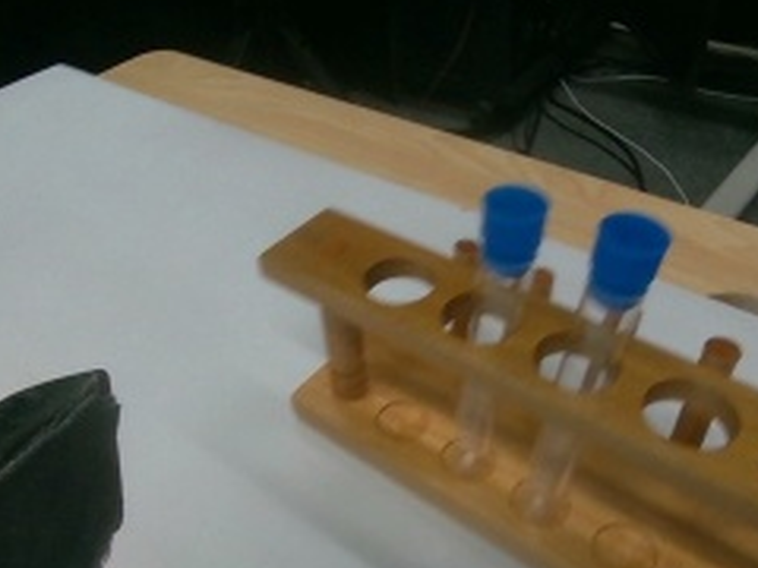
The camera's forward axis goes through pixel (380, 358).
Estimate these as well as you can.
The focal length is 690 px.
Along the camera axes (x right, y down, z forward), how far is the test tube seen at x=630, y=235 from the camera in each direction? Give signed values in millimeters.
(56, -28, 154)
